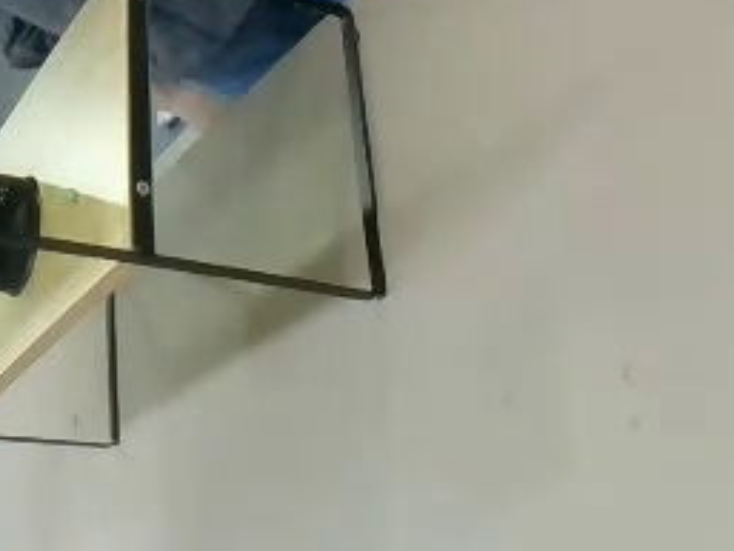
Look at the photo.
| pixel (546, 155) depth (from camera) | 0.52 m |
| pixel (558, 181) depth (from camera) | 0.51 m |
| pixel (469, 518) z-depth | 0.52 m |
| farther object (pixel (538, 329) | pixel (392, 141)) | Pixel (392, 141) |
